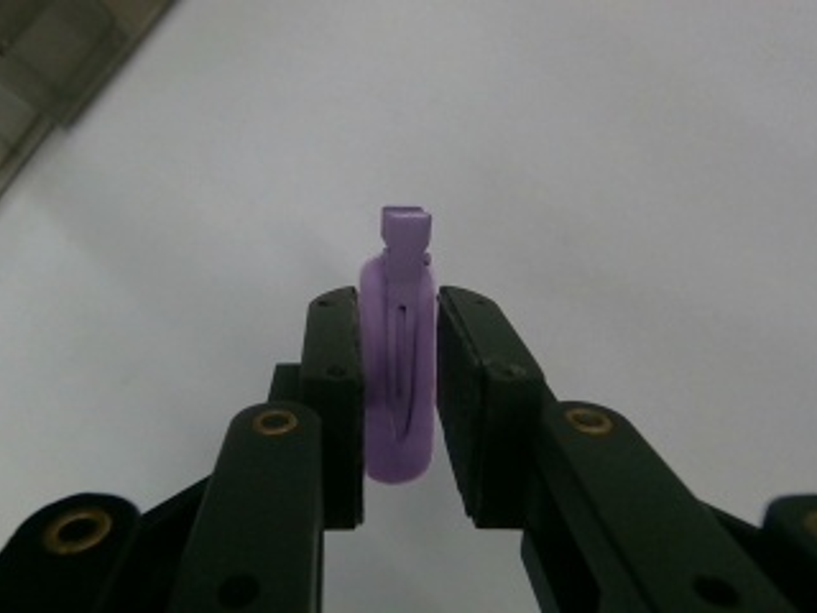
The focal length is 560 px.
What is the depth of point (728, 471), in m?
0.143
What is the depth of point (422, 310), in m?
0.099
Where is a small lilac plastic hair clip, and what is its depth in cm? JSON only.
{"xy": [397, 312], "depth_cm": 9.9}
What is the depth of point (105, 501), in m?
0.061
